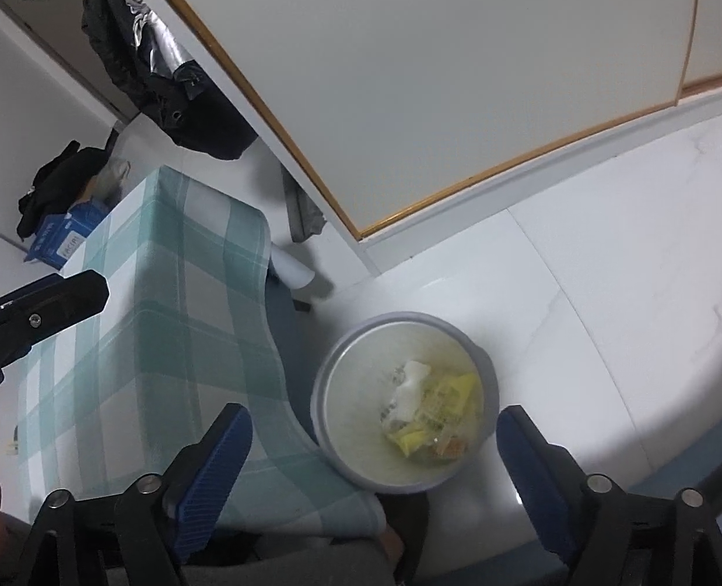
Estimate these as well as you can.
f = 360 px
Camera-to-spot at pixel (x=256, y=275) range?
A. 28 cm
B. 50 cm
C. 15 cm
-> B
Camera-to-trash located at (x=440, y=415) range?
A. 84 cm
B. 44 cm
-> B
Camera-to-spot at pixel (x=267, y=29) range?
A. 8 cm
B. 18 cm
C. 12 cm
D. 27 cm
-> D
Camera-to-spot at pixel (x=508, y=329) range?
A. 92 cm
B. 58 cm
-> B
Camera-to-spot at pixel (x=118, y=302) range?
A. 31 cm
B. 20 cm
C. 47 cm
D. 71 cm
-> A
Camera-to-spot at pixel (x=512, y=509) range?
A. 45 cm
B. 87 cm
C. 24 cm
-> A
